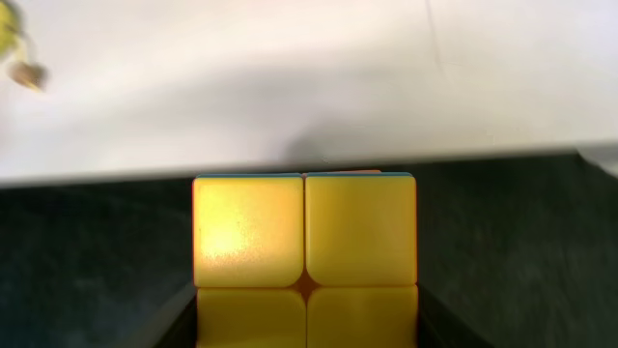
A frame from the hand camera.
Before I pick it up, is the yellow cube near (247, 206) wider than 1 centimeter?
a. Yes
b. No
a.
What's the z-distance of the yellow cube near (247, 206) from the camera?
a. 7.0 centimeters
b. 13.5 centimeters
a.
